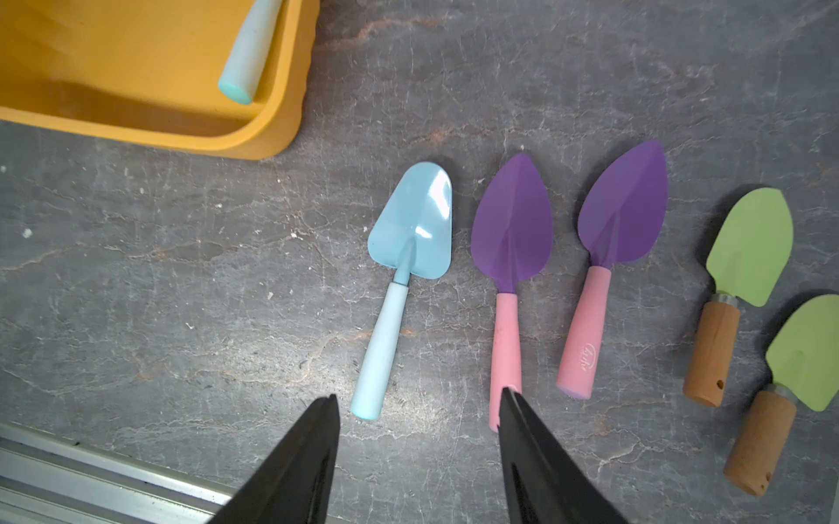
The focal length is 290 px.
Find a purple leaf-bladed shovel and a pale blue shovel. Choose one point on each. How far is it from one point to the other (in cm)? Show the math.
Purple leaf-bladed shovel: pixel (625, 206), depth ≈ 26.2 cm
Pale blue shovel: pixel (409, 243), depth ≈ 25.9 cm
Offset across the image ≈ 19.5 cm
Depth offset = 26.2 − 25.9 = 0.3 cm
Straight-line distance = √(offset across the image² + depth offset²) = √(19.5² + 0.3²) = 19.5 cm
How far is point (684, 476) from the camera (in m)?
0.263
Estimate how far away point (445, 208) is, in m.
0.252
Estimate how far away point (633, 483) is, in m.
0.262
